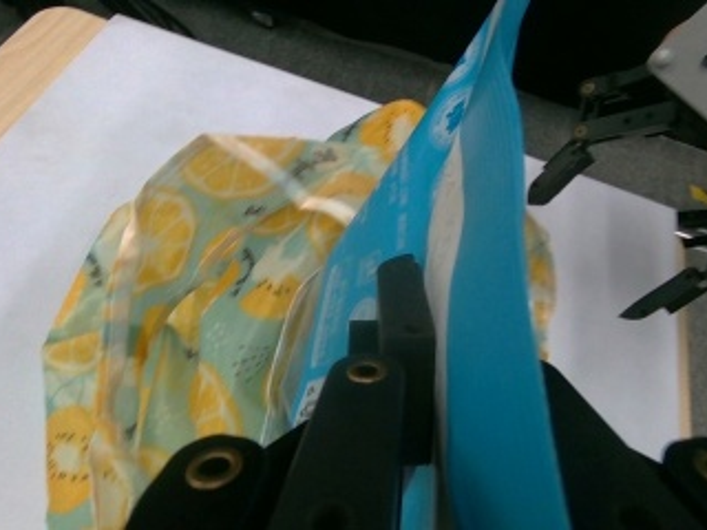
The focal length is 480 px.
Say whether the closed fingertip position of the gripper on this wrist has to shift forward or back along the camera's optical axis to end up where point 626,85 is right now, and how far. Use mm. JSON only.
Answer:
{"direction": "forward", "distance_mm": 125}

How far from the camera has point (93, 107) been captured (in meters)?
0.362

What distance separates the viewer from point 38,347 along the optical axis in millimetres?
281

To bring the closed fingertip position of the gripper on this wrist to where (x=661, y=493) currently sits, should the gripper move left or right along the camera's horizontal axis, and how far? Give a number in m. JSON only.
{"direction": "right", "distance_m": 0.020}

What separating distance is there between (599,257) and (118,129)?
1.236 ft

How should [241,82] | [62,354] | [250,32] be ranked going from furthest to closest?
[250,32] > [241,82] > [62,354]

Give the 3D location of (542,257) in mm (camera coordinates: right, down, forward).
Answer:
(108, -4, 269)

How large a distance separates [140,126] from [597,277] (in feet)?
1.187

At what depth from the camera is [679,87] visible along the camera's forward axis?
176 mm

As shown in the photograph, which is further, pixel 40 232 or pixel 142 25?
pixel 142 25

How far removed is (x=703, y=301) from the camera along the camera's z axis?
1204 millimetres

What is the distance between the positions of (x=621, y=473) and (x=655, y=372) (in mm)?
337

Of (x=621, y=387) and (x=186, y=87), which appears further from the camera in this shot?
(x=186, y=87)

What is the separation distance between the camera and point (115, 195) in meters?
0.332

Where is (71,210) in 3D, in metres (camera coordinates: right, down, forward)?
(-0.186, -0.036, 0.322)

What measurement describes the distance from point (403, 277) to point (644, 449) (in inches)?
11.64

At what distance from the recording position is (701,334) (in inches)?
45.77

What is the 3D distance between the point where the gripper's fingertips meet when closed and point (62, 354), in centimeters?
22.4

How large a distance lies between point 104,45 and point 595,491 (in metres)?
0.454

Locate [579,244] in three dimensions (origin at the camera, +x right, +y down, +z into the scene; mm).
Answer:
(178, -16, 368)

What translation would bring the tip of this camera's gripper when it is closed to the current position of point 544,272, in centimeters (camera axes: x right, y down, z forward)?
(9.7, -0.3, 16.1)

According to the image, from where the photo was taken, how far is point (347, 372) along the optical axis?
7.2 centimetres

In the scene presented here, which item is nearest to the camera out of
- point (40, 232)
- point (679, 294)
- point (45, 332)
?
point (679, 294)

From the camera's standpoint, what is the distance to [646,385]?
32.6cm

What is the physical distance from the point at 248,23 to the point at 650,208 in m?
1.269

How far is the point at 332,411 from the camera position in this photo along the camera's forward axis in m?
0.064
